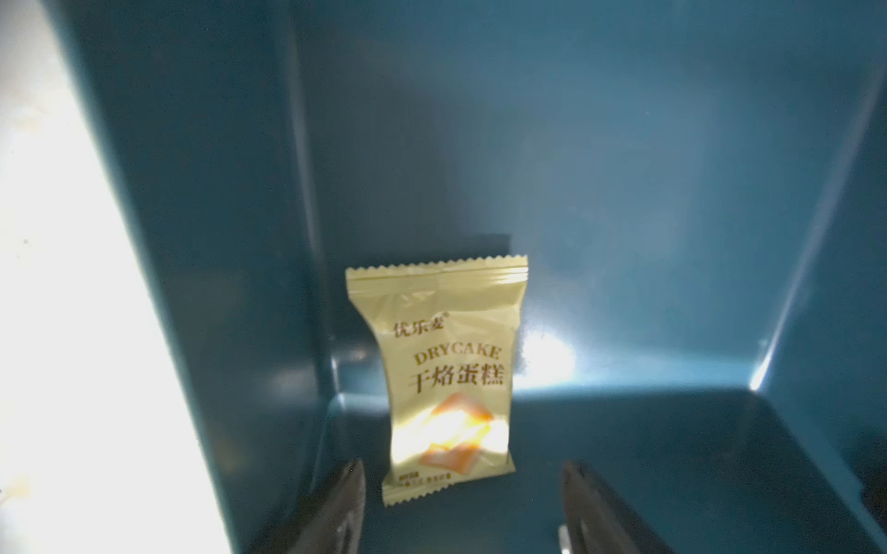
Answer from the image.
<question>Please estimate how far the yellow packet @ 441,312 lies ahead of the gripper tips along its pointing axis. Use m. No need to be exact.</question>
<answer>0.03</answer>
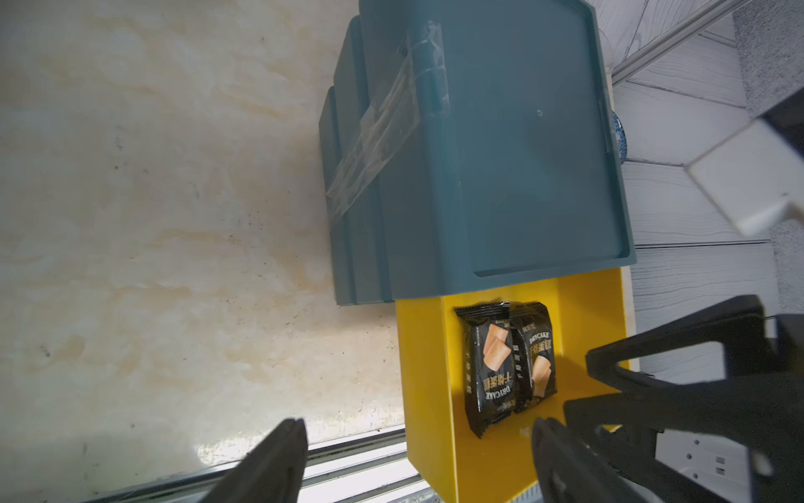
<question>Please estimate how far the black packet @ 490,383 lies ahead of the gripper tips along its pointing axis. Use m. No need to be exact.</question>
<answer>0.08</answer>
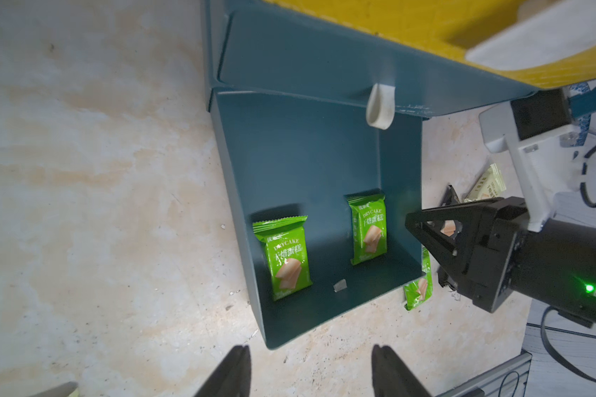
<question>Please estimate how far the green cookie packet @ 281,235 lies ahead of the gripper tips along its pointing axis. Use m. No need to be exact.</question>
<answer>0.12</answer>
